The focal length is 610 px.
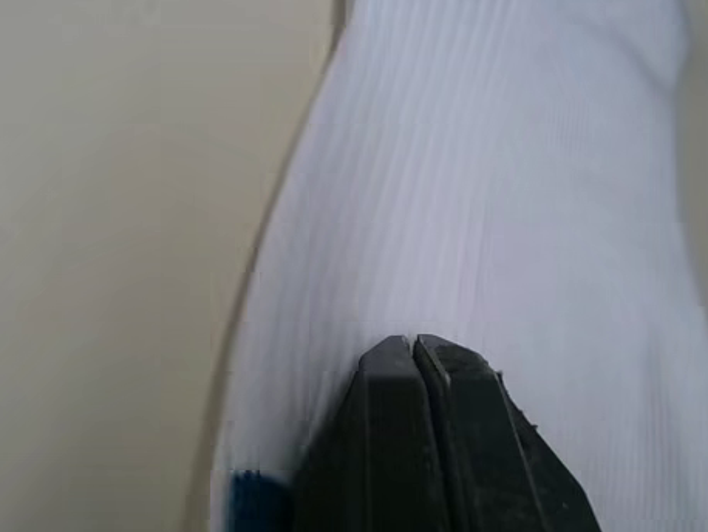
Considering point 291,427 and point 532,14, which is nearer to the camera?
point 291,427

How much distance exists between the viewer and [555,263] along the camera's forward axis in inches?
4.62

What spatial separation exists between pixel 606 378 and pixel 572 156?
4.8 centimetres

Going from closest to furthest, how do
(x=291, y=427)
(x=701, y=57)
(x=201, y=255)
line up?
(x=291, y=427), (x=201, y=255), (x=701, y=57)

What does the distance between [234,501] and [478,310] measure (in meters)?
0.05

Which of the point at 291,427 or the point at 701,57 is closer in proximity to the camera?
the point at 291,427

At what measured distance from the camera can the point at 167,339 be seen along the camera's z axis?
98mm

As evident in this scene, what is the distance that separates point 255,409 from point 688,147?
13.8 centimetres

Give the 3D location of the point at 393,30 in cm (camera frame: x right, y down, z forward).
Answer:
(0.8, -4.7, 12.3)

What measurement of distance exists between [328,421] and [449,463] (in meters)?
0.02

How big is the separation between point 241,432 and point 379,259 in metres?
0.04

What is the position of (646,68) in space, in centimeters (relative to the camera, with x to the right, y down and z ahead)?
(7.4, -5.0, 15.5)

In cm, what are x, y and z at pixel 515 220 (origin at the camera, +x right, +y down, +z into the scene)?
(3.1, -0.9, 11.8)

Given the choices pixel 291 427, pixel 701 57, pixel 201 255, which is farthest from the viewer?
pixel 701 57

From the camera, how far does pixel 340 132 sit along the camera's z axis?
0.11m

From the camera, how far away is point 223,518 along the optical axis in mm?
72

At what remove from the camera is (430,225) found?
0.11m

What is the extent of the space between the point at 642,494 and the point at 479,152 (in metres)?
0.07

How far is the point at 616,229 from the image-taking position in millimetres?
127

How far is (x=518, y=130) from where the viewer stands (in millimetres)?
127

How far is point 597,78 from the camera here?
143mm

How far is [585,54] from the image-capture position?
14.3cm
